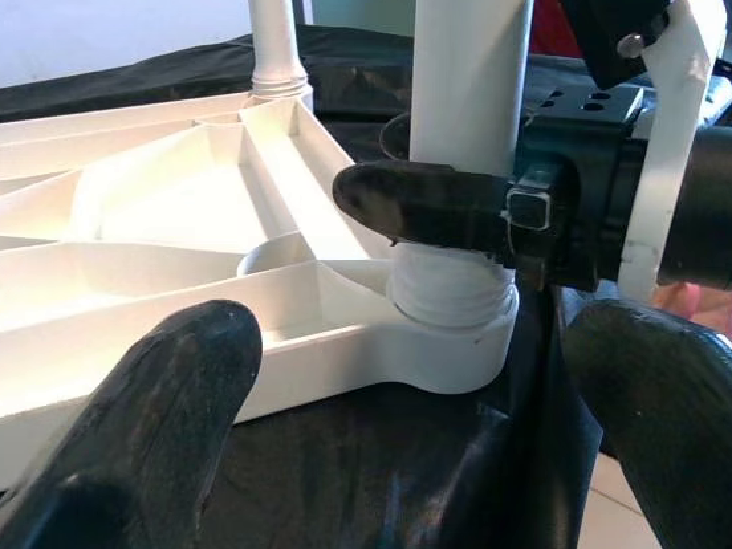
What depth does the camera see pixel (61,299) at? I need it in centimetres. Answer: 24.5 centimetres
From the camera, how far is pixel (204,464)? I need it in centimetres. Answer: 7.7 centimetres
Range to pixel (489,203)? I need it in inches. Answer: 6.4 inches
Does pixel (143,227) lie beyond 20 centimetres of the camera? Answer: yes
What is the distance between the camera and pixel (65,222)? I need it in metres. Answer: 0.300 metres
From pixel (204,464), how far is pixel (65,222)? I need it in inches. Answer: 10.7 inches
